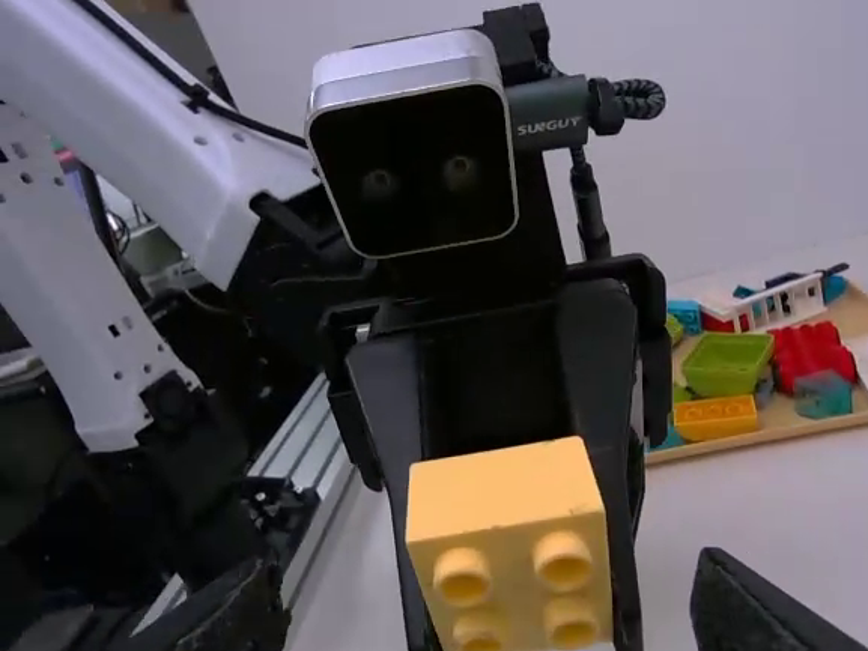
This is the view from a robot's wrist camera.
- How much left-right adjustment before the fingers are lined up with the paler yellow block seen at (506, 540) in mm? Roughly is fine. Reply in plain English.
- 3 millimeters right or so.
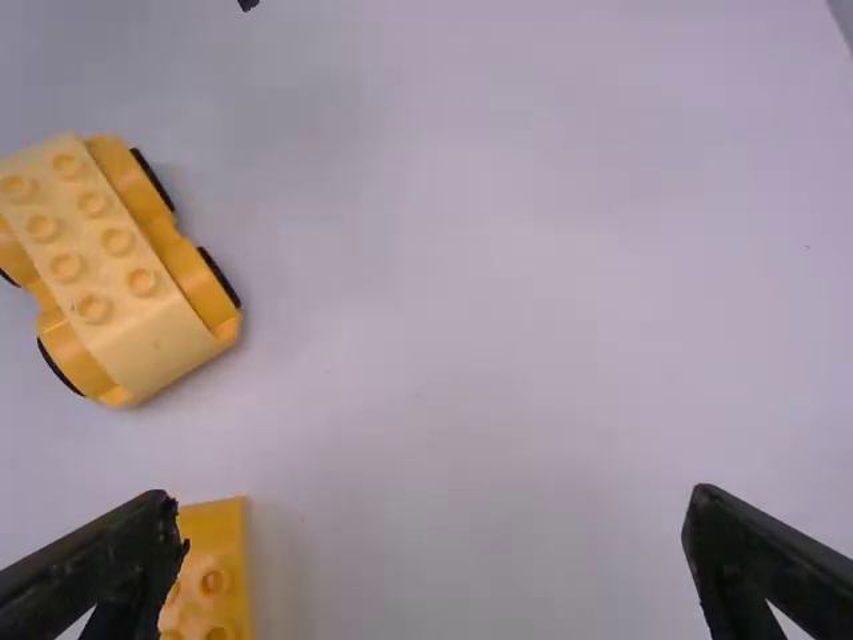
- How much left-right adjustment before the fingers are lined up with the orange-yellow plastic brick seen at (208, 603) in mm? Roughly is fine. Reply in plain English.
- 68 millimeters left or so.
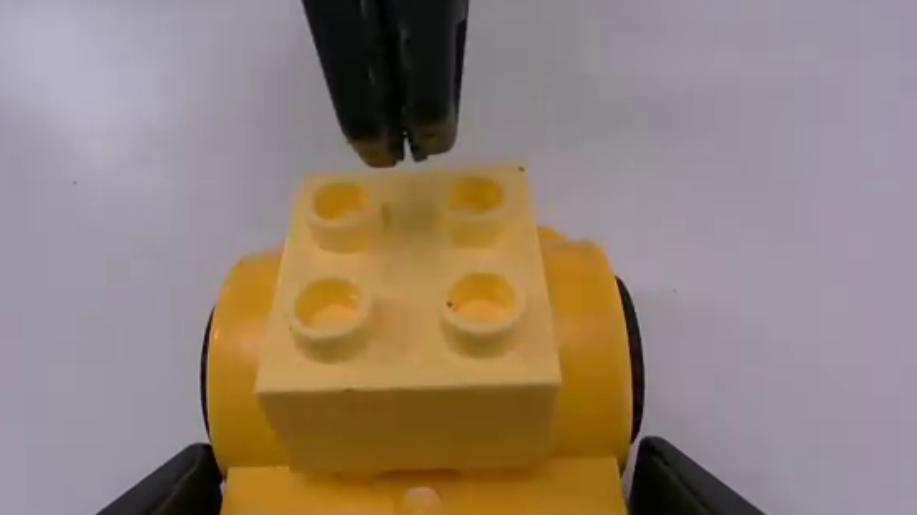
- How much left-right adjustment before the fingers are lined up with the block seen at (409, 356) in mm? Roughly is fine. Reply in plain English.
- 2 millimeters left or so.
